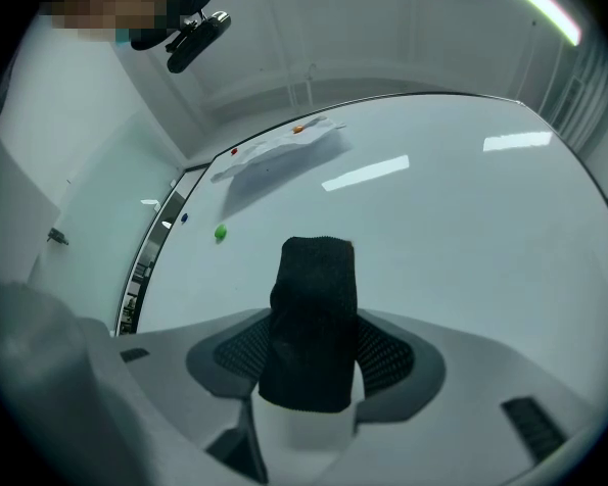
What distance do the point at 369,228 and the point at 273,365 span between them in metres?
0.156

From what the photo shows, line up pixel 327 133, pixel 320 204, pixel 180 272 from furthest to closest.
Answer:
pixel 180 272
pixel 327 133
pixel 320 204

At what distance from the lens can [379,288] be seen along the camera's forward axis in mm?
131

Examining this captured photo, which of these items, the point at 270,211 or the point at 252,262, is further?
the point at 270,211

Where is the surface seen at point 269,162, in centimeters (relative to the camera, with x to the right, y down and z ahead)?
(-8.3, -18.8, 33.2)

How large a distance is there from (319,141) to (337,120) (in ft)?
0.317

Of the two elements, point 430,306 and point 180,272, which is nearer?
point 430,306

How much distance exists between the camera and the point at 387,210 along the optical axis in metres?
0.159

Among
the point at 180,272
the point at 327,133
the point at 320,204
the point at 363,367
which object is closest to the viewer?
the point at 363,367

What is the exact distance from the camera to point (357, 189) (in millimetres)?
192

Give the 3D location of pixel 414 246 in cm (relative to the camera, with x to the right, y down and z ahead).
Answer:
(10.8, 0.5, 13.1)

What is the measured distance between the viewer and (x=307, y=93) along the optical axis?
1278 mm

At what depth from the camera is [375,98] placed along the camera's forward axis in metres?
0.306

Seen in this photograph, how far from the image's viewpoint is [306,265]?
10.6cm

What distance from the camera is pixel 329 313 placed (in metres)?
0.096

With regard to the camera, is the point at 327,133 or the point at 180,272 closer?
the point at 327,133

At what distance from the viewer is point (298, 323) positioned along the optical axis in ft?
0.323

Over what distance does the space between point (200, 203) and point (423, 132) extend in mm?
569

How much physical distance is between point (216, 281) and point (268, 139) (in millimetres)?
431

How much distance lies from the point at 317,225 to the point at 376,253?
81mm

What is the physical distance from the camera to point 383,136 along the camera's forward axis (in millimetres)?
219

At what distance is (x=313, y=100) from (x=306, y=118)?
61.73 inches

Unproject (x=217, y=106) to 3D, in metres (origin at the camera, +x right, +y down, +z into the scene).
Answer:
(-1.246, -1.879, 1.545)
